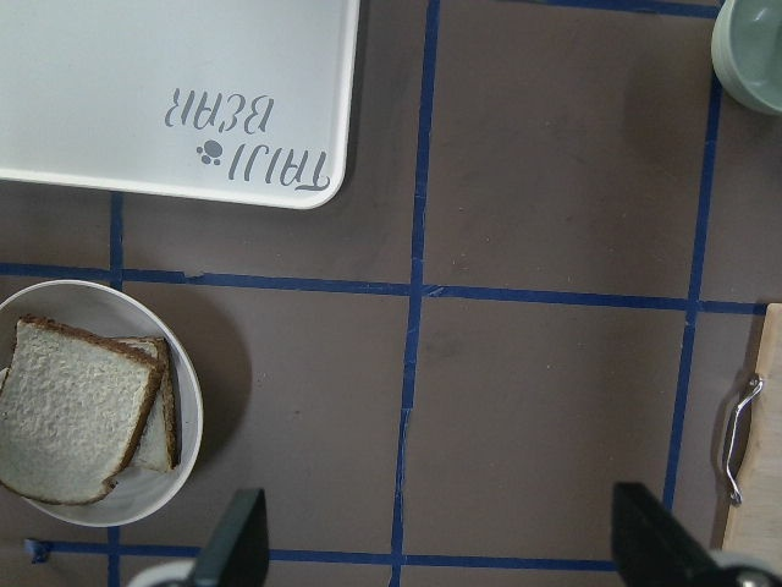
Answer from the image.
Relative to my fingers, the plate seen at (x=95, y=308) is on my left.
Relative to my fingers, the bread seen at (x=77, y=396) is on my left.
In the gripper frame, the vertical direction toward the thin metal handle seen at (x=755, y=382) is down.
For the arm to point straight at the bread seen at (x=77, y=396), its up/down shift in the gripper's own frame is 5.5cm down.
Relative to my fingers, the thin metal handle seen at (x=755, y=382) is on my right.
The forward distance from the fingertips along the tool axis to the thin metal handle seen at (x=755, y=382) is 32.5cm.
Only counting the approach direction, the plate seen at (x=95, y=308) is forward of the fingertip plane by 30.0cm.
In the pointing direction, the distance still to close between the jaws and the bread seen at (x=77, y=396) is 28.0cm.
